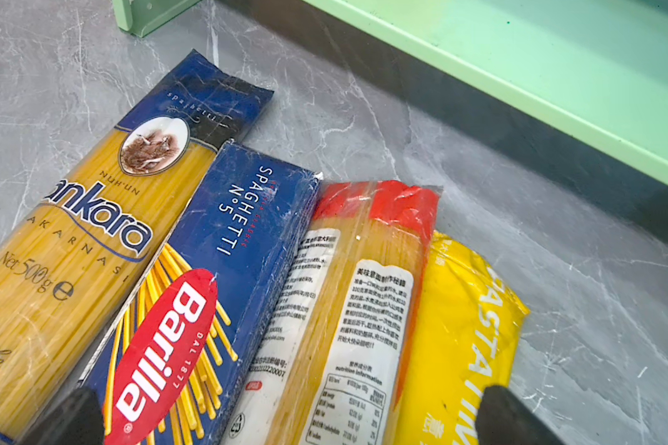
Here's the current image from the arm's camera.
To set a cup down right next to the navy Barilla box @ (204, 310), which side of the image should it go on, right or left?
left
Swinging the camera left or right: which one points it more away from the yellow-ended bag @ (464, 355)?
left
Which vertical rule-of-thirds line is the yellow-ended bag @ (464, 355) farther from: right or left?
left
